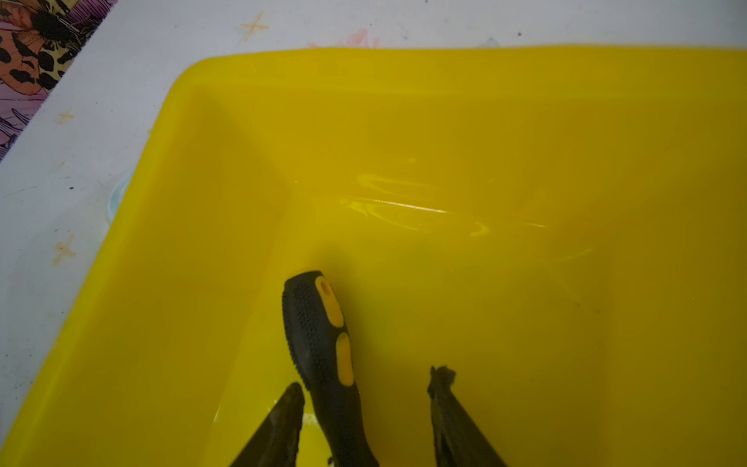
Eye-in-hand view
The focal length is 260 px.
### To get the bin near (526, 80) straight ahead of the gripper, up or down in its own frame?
Up.

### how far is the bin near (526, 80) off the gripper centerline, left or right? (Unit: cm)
4.1 cm right.

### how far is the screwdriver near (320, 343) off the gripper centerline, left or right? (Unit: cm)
1.8 cm left.

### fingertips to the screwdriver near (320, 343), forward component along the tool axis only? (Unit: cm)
Around 1.5 cm.

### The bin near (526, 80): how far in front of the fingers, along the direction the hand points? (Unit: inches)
Around 0.5 in.

